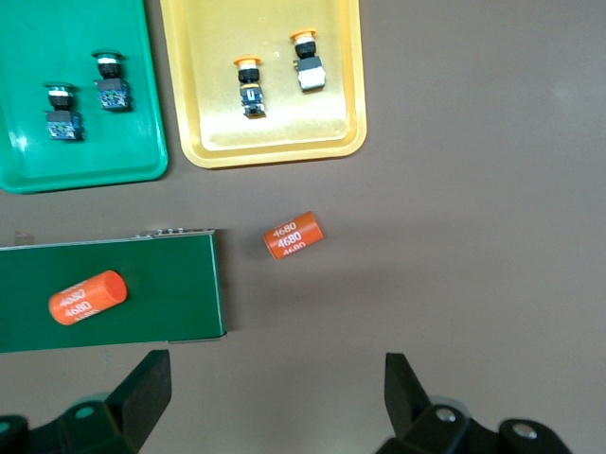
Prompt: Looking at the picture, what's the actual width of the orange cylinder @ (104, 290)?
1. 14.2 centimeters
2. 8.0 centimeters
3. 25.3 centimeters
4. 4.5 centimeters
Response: 4

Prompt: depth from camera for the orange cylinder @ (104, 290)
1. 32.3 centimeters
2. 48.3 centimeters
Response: 2

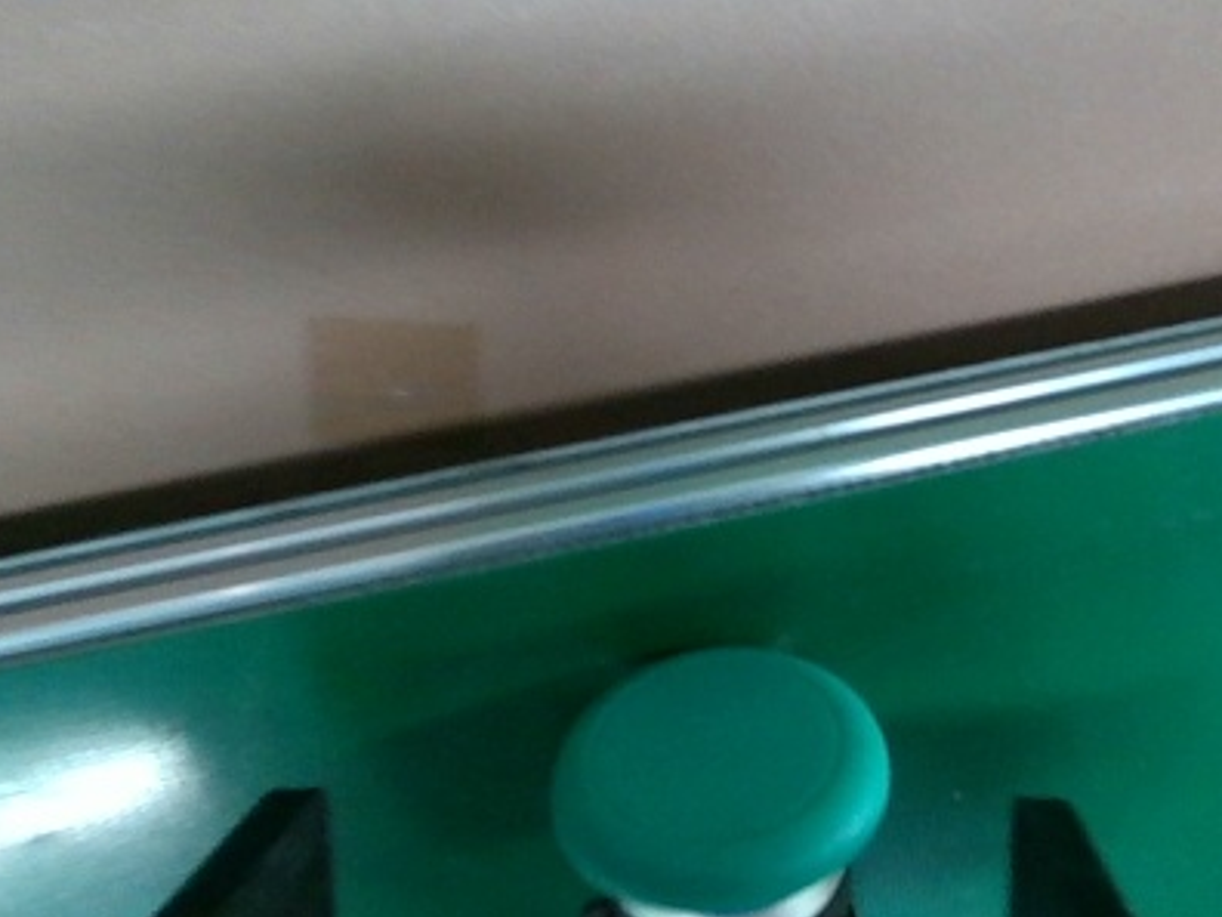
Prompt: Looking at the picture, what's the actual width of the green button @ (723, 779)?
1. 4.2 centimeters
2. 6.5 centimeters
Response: 1

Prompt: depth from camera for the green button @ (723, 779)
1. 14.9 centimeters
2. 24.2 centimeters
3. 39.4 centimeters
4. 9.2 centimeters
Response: 1

